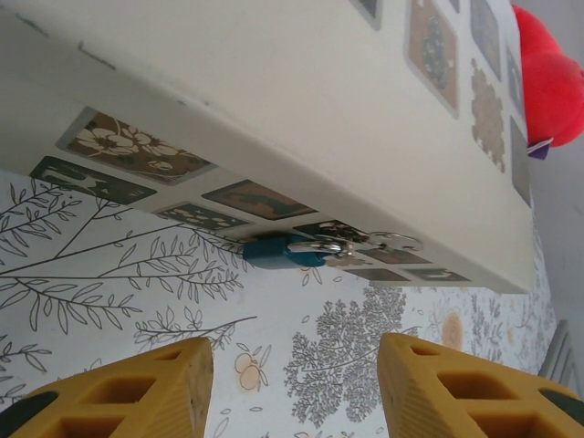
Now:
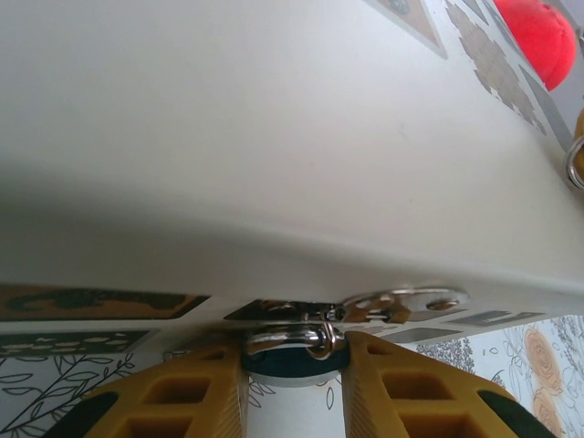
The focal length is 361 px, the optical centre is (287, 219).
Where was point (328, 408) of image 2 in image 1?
[303, 285]
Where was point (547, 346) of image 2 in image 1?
[460, 330]
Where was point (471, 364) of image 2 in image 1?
[401, 311]
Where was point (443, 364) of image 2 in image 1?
on the gripper
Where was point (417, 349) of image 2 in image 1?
[369, 282]
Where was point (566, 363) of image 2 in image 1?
[468, 348]
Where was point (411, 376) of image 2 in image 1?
on the gripper
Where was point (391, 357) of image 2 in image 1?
on the gripper
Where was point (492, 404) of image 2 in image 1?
on the gripper
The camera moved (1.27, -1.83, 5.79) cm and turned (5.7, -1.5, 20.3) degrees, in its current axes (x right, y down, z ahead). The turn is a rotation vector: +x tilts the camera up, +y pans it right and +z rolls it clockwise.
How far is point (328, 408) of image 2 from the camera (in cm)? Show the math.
Same point in image 1: (303, 285)
Lens distortion: small
Corrected for the turn = (303, 285) rotated by (-5.7, 1.5, -20.3) degrees = (342, 311)
Parallax in y = 311 - 408 = -97 px
Pixels from centre = 311 - 219 = 92 px
Depth = (focal length * move down - pixels from centre * move ahead) / parallax = (361 * (-1.83) - 92 * 5.79) / (-97) = (-660.63 - 532.68) / (-97) = -1193.31 / (-97) = 12.3 cm
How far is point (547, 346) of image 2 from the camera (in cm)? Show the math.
Same point in image 1: (460, 330)
Lens distortion: small
Corrected for the turn = (460, 330) rotated by (-5.7, 1.5, -20.3) degrees = (512, 299)
Parallax in y = 299 - 346 = -47 px
Pixels from centre = 299 - 219 = 80 px
Depth = (focal length * move down - pixels from centre * move ahead) / parallax = (361 * (-1.83) - 80 * 5.79) / (-47) = (-660.63 - 463.2) / (-47) = -1123.83 / (-47) = 23.9 cm
